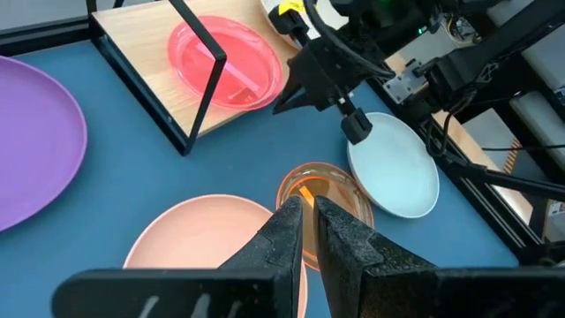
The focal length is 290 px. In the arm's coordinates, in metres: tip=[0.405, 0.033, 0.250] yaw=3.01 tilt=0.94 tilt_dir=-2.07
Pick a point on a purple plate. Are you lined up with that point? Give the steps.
Purple plate: pixel (41, 118)
Going straight down, the gripper lands at: (192, 279)
Offset right in the image ≈ -0.183 m
Offset up in the image ≈ 0.149 m
Image right, in the arm's axes = (cos(yaw), sin(yaw)) = (cos(3.01), sin(3.01)) = (-0.991, 0.131)
Image up, in the arm's axes = (-sin(yaw), cos(yaw)) = (-0.131, -0.991)
Move = offset right × image right + offset up × image up = -0.183 × (-0.991, 0.131) + 0.149 × (-0.131, -0.991) = (0.162, -0.172) m
New position = tip + move = (0.405, 0.033) + (0.162, -0.172) = (0.567, -0.139) m
Length of the move = √(0.162² + (-0.172)²) = 0.236 m
Lined up (within 0.02 m)? 0.236 ≥ 0.02, so no
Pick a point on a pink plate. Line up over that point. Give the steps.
Pink plate: pixel (197, 234)
Going straight down, the gripper lands at: (192, 279)
Offset right in the image ≈ -0.002 m
Offset up in the image ≈ 0.047 m
Image right, in the arm's axes = (cos(yaw), sin(yaw)) = (cos(3.01), sin(3.01)) = (-0.991, 0.131)
Image up, in the arm's axes = (-sin(yaw), cos(yaw)) = (-0.131, -0.991)
Move = offset right × image right + offset up × image up = -0.002 × (-0.991, 0.131) + 0.047 × (-0.131, -0.991) = (-0.004, -0.047) m
New position = tip + move = (0.405, 0.033) + (-0.004, -0.047) = (0.401, -0.014) m
Length of the move = √((-0.004)² + (-0.047)²) = 0.047 m
Lined up before moving (within 0.02 m)? 0.047 ≥ 0.02, so no
